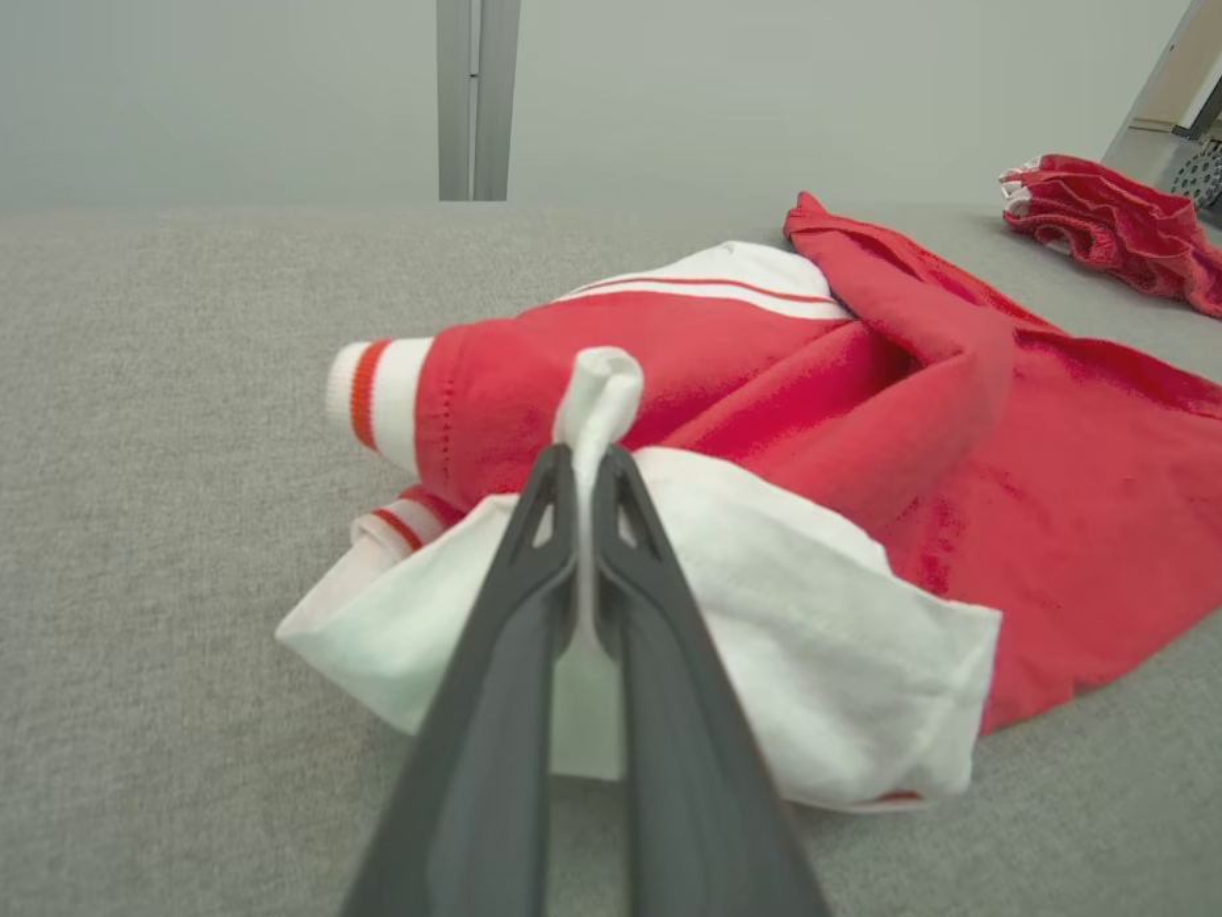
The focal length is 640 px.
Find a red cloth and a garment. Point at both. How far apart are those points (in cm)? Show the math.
Red cloth: at (1129, 225), depth ≈ 41.8 cm
Garment: at (854, 657), depth ≈ 11.4 cm
Offset across the image ≈ 37.7 cm
Depth offset = 41.8 − 11.4 = 30.4 cm
Distance = √(offset across the image² + depth offset²) = √(37.7² + 30.4²) = 48.4 cm
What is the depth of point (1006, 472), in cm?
24.6
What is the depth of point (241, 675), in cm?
16.0
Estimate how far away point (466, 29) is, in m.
0.612
